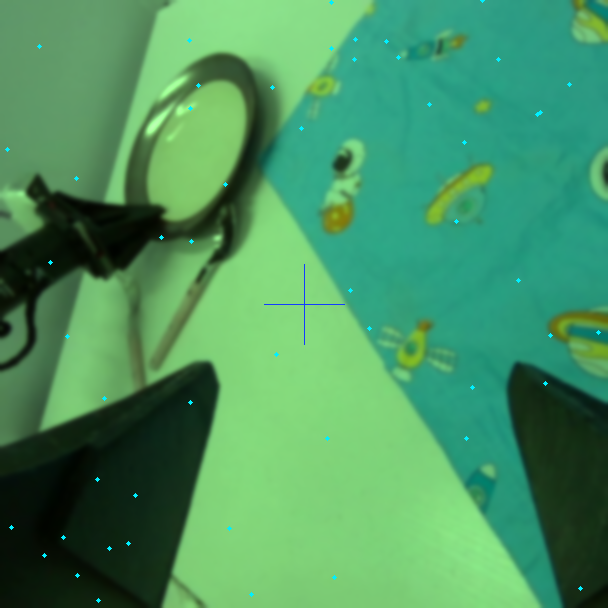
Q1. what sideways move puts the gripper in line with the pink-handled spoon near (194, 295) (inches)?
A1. left 6.9 inches

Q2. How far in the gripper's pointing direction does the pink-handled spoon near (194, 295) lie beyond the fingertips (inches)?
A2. about 10.6 inches

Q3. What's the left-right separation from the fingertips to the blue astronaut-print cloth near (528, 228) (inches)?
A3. right 4.1 inches

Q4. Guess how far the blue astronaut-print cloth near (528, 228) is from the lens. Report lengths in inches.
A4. about 12.2 inches

